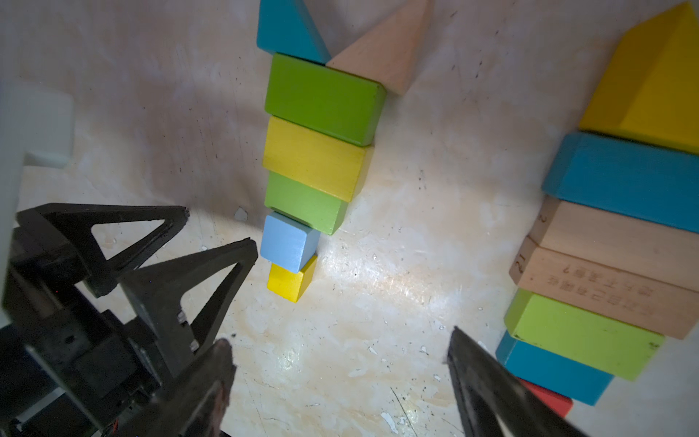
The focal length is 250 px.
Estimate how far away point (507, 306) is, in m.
0.16
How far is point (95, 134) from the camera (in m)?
0.23
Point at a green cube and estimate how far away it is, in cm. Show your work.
Pixel: (302, 200)
Endpoints: (296, 220), (310, 187)
Span in pixels = sqrt((310 - 296)^2 + (220 - 187)^2) = 36 px
Actual span ≈ 2.3 cm
Distance from the camera = focal length * actual span / span in pixels = 250 * 2.3 / 36 = 16.0 cm
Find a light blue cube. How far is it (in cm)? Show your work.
Pixel: (287, 242)
Endpoints: (277, 265), (296, 221)
Span in pixels = sqrt((296 - 277)^2 + (265 - 221)^2) = 48 px
Actual span ≈ 3.2 cm
Distance from the camera = focal length * actual span / span in pixels = 250 * 3.2 / 48 = 16.7 cm
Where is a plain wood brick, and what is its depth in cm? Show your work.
Pixel: (612, 235)
Endpoints: (612, 267), (626, 216)
Span in pixels = sqrt((626 - 612)^2 + (267 - 216)^2) = 53 px
Actual span ≈ 2.5 cm
Distance from the camera = focal length * actual span / span in pixels = 250 * 2.5 / 53 = 11.8 cm
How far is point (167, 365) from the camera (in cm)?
11.8
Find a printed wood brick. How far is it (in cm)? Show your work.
Pixel: (605, 291)
Endpoints: (598, 313), (613, 267)
Span in pixels = sqrt((613 - 598)^2 + (313 - 267)^2) = 48 px
Actual span ≈ 2.5 cm
Distance from the camera = focal length * actual span / span in pixels = 250 * 2.5 / 48 = 13.0 cm
